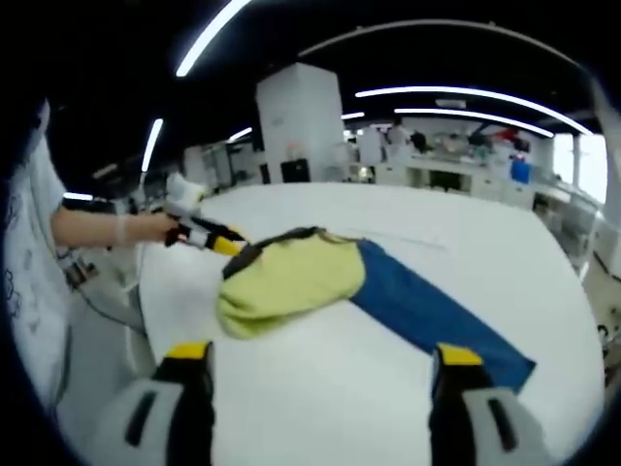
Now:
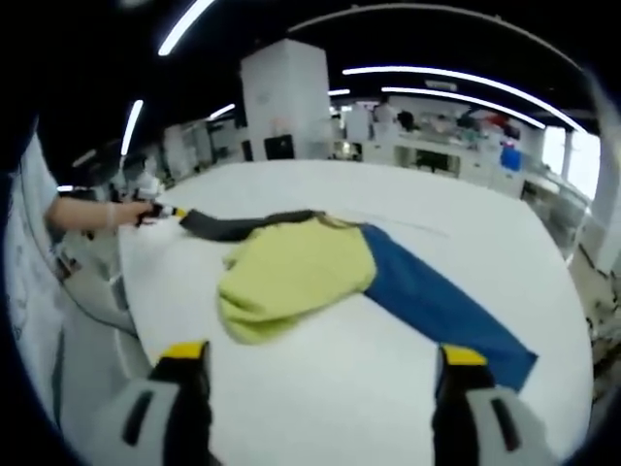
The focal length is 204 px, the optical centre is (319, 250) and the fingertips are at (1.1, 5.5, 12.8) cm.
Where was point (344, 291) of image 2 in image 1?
[331, 297]
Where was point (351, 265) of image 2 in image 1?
[342, 275]
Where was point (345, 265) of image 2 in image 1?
[336, 275]
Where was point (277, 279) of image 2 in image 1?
[273, 284]
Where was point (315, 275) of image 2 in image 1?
[307, 282]
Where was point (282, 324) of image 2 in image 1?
[272, 323]
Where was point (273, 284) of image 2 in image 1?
[267, 288]
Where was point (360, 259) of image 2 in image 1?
[351, 270]
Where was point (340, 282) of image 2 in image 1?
[327, 290]
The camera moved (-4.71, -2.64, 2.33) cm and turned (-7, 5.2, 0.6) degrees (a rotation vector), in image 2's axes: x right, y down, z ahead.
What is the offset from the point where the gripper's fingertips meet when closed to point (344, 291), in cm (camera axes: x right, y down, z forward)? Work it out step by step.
In image 1: (331, 297)
Lens distortion: small
Without the rotation = (331, 297) rotated by (7, -5.2, -0.6) degrees = (313, 271)
Disparity in x = 313 − 344 = -31 px
Pixels from centre = 313 − 319 = -6 px
Depth = (focal length × move right − pixels from centre × move ahead) / disparity = (204 × (-4.71) − (-6) × 2.33) / (-31) = (-960.84 − (-13.98)) / (-31) = -946.86 / (-31) = 30.5 cm
Right of the camera ≈ 3.9 cm
Down from the camera ≈ 6.3 cm
From the fingertips = (right, down, depth) − fingertips = (3.9, 6.3, 30.5) − (1.1, 5.5, 12.8) = (2.8, 0.8, 17.7) cm
Would closing now pinch that exact spot? no
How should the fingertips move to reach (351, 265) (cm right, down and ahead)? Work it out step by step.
In image 1: (342, 275)
Lens distortion: small
Without the rotation = (342, 275) rotated by (7, -5.2, -0.6) degrees = (323, 250)
Disparity in x = 323 − 351 = -28 px
Pixels from centre = 323 − 319 = 4 px
Depth = (focal length × move right − pixels from centre × move ahead) / disparity = (204 × (-4.71) − 4 × 2.33) / (-28) = (-960.84 − 9.32) / (-28) = -970.16 / (-28) = 34.6 cm
Right of the camera = (x − centre x) × depth / focal length = (351 − 319) × 34.6 / 204 = 5.4 cm
Down from the camera = (y − centre y) × depth / focal length = (265 − 250) × 34.6 / 204 = 2.5 cm
From the fingertips = (right, down, depth) − fingertips = (5.4, 2.5, 34.6) − (1.1, 5.5, 12.8) = (4.3, -3.0, 21.8) cm
Would closing now pinch that exact spot? no
